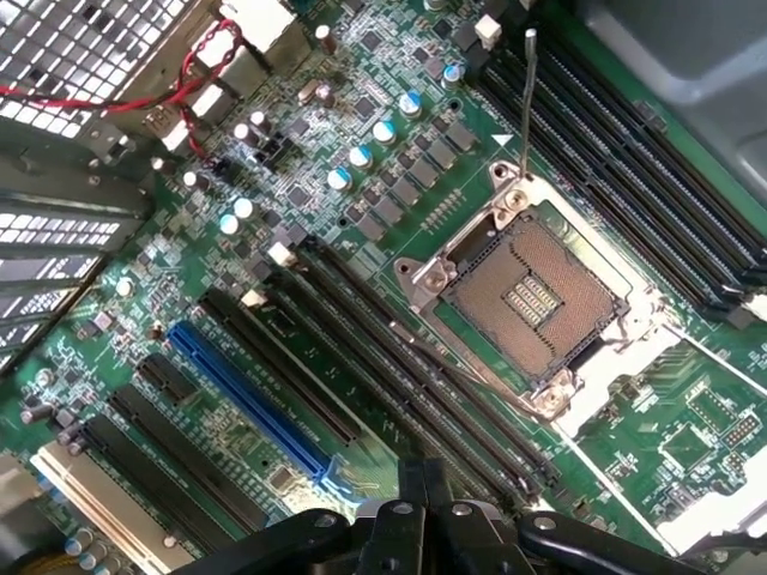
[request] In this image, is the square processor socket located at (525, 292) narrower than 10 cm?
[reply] Yes
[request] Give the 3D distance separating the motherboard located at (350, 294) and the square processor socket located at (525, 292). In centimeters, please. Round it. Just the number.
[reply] 7
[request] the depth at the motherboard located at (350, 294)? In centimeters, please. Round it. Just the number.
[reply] 20
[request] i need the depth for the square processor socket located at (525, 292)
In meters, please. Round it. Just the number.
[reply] 0.20
